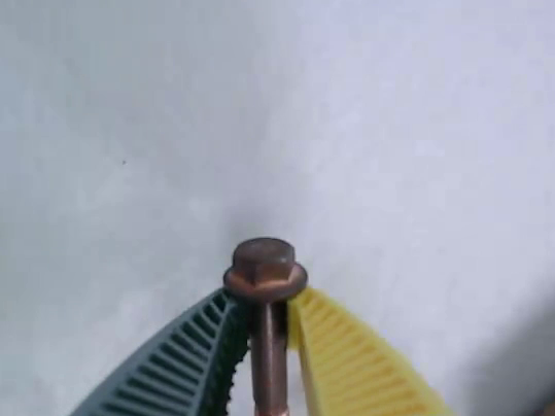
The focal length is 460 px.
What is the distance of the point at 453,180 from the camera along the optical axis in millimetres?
155

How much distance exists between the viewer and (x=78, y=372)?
15.5cm

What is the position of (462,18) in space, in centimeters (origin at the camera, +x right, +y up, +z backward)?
(5.8, 5.9, -14.5)

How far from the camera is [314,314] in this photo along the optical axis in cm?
11.1

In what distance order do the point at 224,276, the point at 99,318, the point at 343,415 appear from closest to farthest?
the point at 343,415 < the point at 224,276 < the point at 99,318

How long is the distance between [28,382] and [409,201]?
0.139 meters

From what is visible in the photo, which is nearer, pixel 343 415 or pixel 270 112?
pixel 343 415

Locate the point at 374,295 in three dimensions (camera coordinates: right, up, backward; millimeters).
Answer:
(33, -30, -159)

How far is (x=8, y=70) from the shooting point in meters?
0.136

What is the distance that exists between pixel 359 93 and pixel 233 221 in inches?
2.26

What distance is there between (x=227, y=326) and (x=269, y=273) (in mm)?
16

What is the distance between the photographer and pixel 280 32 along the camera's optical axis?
0.140 meters

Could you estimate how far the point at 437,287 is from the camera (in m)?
0.161

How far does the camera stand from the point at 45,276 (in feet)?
0.485

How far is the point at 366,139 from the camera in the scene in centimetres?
14.9

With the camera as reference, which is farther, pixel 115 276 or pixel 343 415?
pixel 115 276

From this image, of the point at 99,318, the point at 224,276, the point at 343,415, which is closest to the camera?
the point at 343,415

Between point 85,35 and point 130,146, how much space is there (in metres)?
0.034

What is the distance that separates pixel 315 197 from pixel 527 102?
0.076 metres

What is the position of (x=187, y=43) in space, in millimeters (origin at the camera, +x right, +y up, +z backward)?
(-27, 49, -138)

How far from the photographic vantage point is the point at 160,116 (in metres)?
0.142

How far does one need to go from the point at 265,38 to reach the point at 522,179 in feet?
0.320
